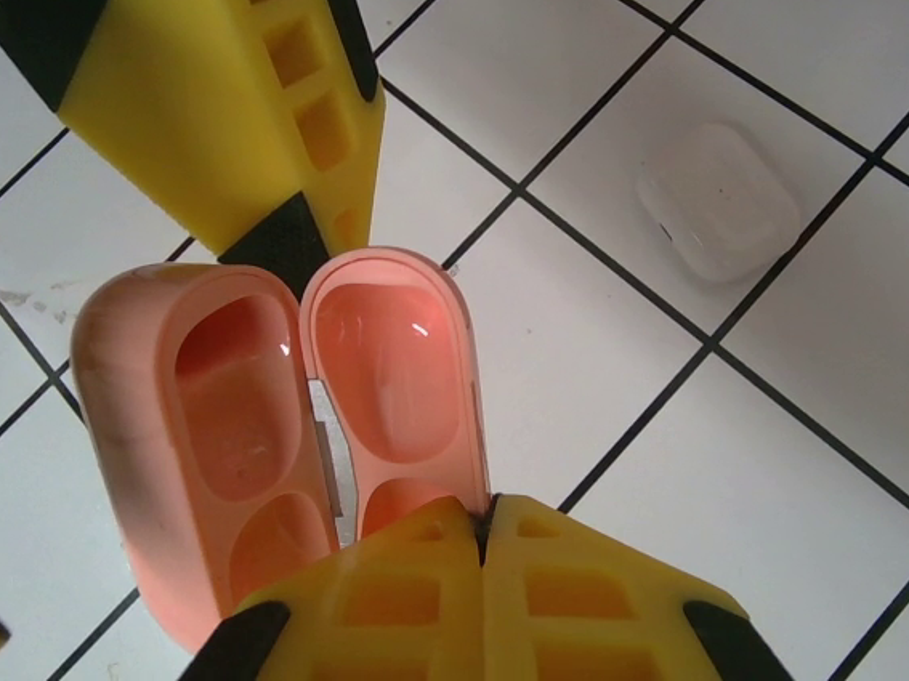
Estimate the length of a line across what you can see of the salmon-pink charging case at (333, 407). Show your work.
True size ≈ 5.0 cm
Edges: (104, 479), (474, 364)
Apparent size = sqrt((474 - 104)^2 + (479 - 364)^2) = 387 px
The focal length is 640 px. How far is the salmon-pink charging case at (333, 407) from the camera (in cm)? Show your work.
Depth = focal length * true size / apparent size = 640 * 5.0 / 387 = 8.3 cm
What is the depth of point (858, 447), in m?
0.223
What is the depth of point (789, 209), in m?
0.231
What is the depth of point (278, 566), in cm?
8.7
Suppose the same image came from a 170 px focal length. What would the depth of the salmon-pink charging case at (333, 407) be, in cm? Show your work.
Depth = focal length * true size / apparent size = 170 * 5.0 / 387 = 2.2 cm
